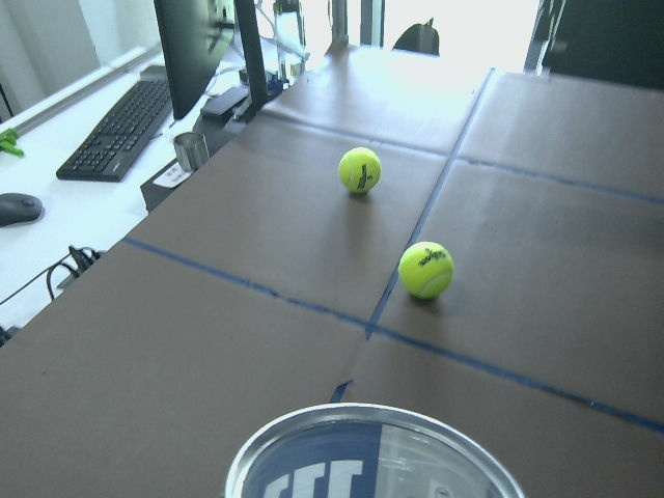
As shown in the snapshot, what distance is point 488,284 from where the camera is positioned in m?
0.638

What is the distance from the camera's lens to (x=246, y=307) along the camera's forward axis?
0.618m

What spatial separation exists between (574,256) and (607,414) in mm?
242

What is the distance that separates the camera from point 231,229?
73.1 centimetres

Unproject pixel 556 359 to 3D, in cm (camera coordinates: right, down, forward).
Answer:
(25.5, 12.3, 55.0)

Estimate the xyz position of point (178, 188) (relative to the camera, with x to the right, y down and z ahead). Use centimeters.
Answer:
(-25.8, -10.7, 81.2)

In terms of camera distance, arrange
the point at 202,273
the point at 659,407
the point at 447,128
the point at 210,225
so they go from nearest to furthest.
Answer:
the point at 659,407 → the point at 202,273 → the point at 210,225 → the point at 447,128

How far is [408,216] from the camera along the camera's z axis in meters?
0.746

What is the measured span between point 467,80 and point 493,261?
0.582 m

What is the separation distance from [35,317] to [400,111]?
2.424 feet

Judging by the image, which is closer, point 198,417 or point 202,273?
point 198,417

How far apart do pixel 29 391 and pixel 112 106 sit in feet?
2.933

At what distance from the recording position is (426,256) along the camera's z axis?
0.586 meters

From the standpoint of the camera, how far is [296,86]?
107.8 centimetres

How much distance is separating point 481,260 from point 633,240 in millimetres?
229

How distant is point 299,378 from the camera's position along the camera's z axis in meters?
0.540

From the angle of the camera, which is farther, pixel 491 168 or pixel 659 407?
pixel 491 168

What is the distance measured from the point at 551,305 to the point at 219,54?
0.876 metres

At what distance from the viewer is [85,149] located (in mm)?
1070

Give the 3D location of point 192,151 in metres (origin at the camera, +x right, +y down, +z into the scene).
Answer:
(-0.256, -0.183, 0.884)

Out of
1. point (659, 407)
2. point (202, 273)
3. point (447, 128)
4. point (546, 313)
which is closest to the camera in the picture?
point (659, 407)

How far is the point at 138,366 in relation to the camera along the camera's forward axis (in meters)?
0.555

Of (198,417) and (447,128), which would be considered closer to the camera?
(198,417)
